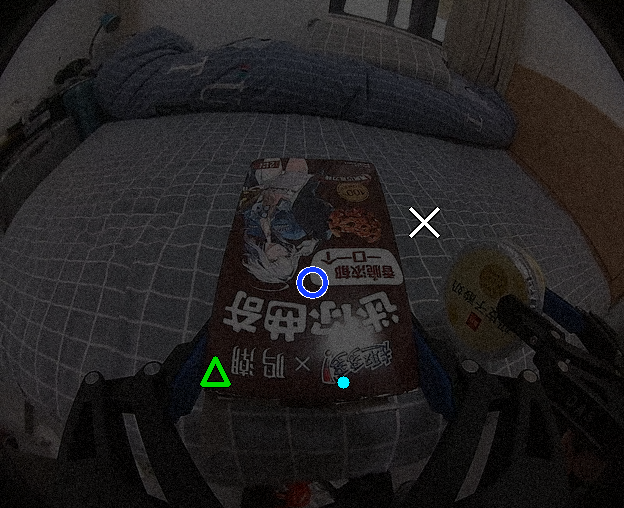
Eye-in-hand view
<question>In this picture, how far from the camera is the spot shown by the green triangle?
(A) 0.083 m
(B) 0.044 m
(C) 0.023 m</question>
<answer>(A) 0.083 m</answer>
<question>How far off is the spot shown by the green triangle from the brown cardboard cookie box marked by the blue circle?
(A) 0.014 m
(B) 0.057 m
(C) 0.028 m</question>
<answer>(B) 0.057 m</answer>
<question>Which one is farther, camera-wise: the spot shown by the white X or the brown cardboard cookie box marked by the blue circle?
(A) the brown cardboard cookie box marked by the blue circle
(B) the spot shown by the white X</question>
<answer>(B) the spot shown by the white X</answer>
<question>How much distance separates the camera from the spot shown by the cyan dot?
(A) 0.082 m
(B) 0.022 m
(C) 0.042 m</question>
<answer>(A) 0.082 m</answer>
